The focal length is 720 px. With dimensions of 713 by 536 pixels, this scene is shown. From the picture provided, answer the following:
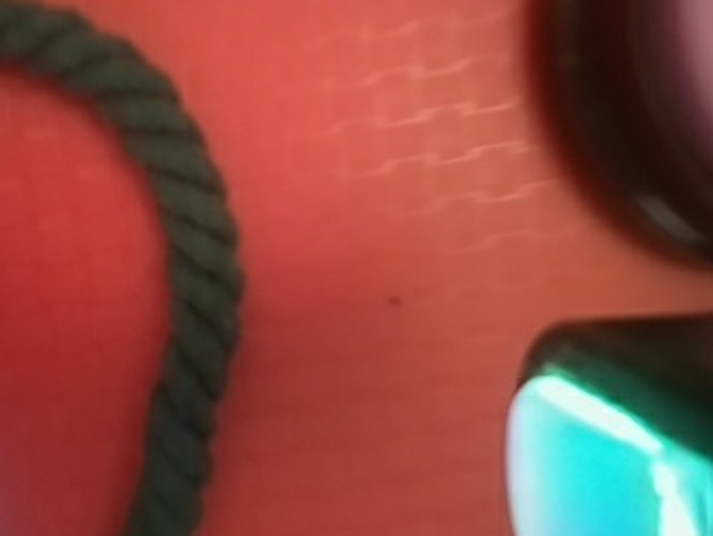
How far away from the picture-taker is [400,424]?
5.37 inches

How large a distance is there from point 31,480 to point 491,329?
8.8cm

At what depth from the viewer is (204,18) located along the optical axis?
0.12 m

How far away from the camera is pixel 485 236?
136 mm

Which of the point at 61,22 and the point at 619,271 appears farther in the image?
the point at 619,271

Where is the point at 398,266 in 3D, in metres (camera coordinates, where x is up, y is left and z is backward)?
(0.000, -0.008, -0.134)

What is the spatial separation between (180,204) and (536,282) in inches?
2.66

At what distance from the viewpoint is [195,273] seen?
12.1cm

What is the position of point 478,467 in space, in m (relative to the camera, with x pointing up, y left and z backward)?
(-0.037, -0.023, -0.140)

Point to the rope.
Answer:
(184,215)

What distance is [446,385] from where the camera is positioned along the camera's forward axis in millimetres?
137

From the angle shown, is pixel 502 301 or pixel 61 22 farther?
pixel 502 301

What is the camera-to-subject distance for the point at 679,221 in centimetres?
13.1

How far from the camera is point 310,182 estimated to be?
129 millimetres

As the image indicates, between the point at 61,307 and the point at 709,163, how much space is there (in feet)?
0.36

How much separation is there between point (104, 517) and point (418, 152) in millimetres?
87

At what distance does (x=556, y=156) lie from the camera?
0.14 metres
